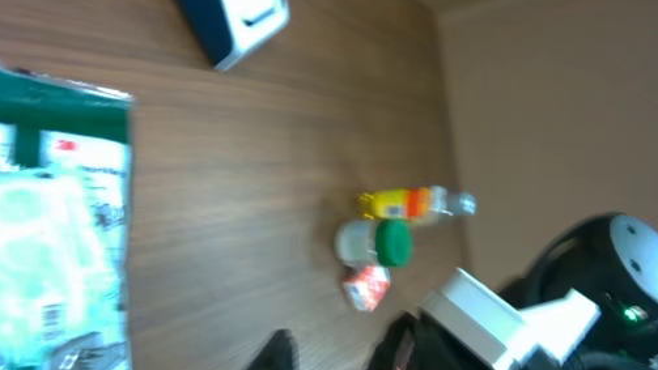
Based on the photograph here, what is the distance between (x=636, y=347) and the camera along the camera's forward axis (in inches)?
8.39

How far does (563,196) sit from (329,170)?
56.3cm

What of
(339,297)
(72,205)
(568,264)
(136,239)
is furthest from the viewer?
(339,297)

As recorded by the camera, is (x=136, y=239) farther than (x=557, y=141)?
No

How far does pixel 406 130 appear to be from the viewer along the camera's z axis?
79.1cm

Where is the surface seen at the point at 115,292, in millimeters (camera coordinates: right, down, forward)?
(-156, 79, 316)

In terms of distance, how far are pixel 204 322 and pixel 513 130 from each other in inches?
30.17

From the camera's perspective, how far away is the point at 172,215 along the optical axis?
1.285 ft

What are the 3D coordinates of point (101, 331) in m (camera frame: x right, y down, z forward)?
(-0.167, 0.108, 0.317)

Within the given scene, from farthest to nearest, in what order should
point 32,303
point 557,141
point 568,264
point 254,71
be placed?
point 557,141
point 254,71
point 32,303
point 568,264

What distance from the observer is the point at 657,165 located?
0.76 m

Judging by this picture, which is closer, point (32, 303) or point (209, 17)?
point (32, 303)

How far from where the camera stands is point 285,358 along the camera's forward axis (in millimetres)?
79

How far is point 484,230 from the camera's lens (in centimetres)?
95.1

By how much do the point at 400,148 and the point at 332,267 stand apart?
29.0 centimetres

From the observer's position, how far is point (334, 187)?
1.947 feet

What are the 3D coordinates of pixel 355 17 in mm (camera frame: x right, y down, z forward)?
(43, -269, 691)

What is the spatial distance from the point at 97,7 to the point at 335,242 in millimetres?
369

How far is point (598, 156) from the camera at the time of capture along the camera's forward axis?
818 millimetres

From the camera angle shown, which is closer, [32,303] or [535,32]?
[32,303]

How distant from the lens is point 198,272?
405 mm

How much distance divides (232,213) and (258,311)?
0.11 m

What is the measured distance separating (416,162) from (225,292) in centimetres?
49.4
